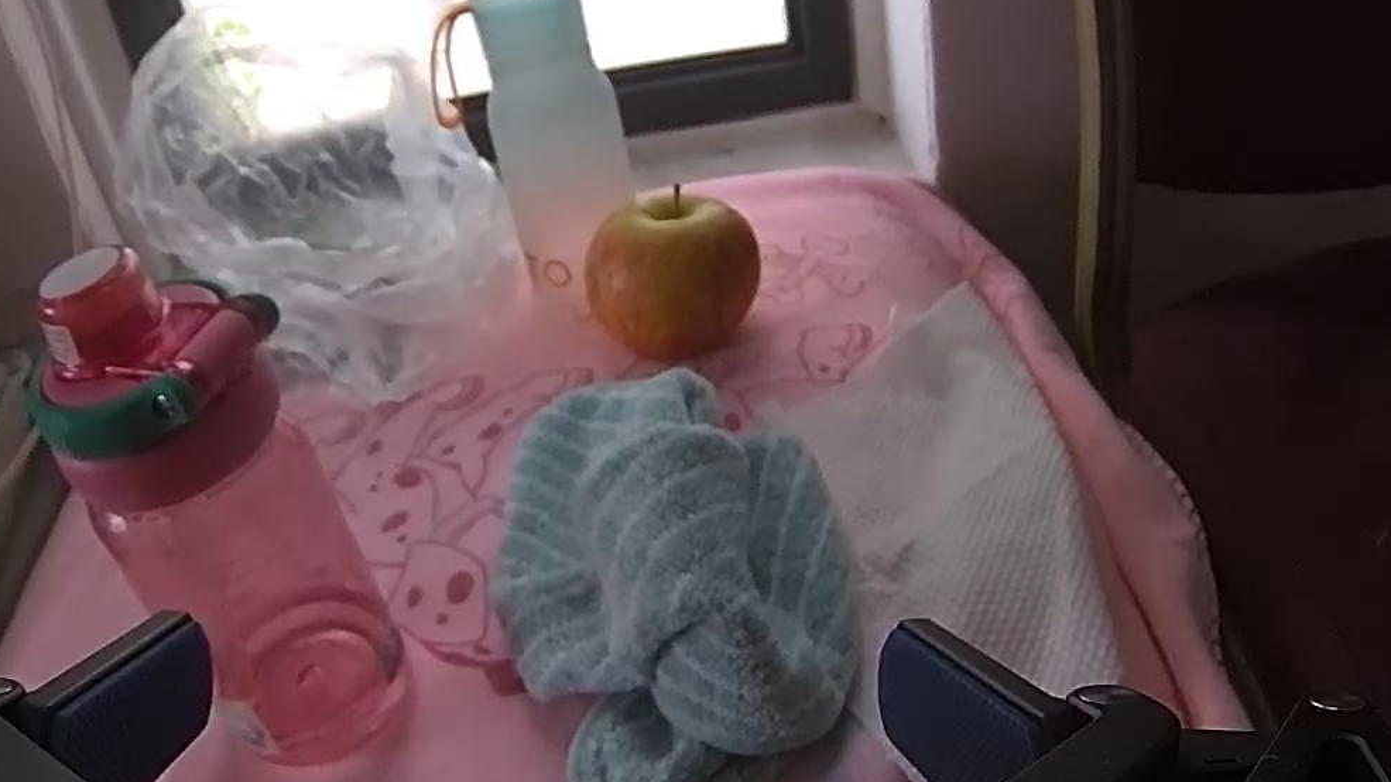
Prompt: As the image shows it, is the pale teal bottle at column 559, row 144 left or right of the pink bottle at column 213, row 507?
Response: right

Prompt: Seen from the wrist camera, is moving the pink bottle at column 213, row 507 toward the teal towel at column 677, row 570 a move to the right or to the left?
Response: right

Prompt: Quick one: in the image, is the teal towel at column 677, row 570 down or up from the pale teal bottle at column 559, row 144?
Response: down

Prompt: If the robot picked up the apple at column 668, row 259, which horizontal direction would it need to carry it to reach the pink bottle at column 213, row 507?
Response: left

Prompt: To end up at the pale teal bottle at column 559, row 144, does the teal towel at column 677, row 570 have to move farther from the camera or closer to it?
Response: farther

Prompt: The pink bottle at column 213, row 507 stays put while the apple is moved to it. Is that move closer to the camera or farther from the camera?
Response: closer

